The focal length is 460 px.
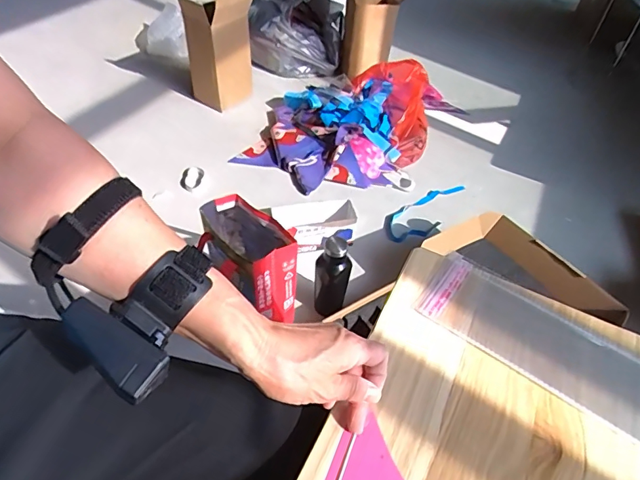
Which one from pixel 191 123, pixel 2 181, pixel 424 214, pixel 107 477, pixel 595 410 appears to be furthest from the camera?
pixel 191 123

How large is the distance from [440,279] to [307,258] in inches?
29.01

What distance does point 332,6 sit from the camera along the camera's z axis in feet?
6.129

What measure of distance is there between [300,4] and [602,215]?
4.498ft

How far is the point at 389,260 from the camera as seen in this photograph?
3.971 feet

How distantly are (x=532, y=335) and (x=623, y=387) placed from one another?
8.9cm

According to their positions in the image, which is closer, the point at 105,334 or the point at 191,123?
the point at 105,334

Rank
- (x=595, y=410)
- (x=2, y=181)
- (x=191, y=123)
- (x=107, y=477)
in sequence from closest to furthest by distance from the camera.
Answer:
(x=2, y=181), (x=107, y=477), (x=595, y=410), (x=191, y=123)

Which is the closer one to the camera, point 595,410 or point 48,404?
point 48,404

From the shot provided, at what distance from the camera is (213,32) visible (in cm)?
141.5

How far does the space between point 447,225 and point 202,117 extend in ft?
3.069

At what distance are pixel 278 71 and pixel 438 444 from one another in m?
1.685

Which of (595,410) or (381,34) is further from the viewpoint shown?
(381,34)

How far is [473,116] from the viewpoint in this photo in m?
1.700

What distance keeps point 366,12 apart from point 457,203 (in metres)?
0.818

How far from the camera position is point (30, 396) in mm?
357

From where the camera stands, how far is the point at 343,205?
117.9cm

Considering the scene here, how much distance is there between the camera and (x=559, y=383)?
418 mm

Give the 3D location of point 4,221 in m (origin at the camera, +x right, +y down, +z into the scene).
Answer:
(-0.185, -0.011, 0.278)

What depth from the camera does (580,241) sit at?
138.0 centimetres

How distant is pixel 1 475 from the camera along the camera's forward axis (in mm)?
329

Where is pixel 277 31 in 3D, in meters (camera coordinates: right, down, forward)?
(-0.160, -0.802, 1.772)

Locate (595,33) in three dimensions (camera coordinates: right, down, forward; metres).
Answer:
(1.235, -0.923, 1.996)
